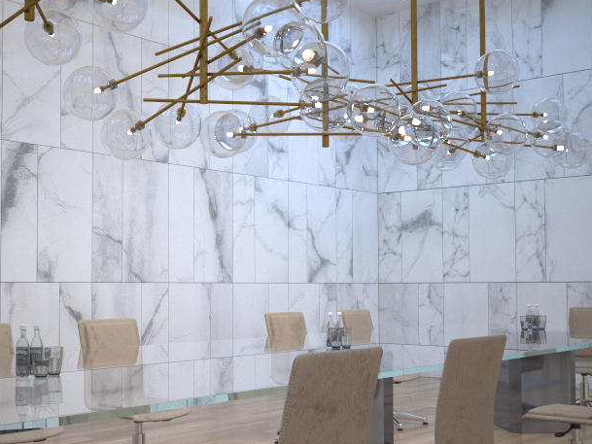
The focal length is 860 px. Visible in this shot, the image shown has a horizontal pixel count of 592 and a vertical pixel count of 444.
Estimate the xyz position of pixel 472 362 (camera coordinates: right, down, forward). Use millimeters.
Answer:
(727, 581, 3582)

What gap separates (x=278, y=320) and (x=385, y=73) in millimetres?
6143

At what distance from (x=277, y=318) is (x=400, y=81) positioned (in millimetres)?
5995

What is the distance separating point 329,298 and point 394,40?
376 centimetres

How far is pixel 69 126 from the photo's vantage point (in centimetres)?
803

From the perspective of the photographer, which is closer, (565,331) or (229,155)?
(229,155)

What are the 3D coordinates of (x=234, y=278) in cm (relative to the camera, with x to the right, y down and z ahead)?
(-69, 64, 972)

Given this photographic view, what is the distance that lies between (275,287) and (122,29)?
636 centimetres

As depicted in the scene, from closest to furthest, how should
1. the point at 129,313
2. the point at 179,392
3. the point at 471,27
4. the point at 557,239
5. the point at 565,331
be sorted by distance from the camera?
the point at 179,392, the point at 565,331, the point at 129,313, the point at 557,239, the point at 471,27

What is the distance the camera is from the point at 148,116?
882 cm

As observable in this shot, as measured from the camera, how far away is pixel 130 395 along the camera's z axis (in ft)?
9.45

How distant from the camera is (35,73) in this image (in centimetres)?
775

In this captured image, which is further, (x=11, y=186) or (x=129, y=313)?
(x=129, y=313)

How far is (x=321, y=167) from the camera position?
1113 centimetres

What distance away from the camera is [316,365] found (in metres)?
2.73

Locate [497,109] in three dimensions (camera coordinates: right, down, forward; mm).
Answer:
(2532, -1419, 11111)

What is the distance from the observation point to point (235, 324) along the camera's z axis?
9.70m

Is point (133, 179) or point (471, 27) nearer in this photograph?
point (133, 179)

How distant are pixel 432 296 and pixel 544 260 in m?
1.60

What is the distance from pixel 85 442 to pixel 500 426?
3.47m

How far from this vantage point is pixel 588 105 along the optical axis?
10404 millimetres

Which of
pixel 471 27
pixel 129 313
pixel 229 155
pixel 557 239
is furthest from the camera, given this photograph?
pixel 471 27

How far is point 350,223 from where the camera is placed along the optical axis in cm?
1158
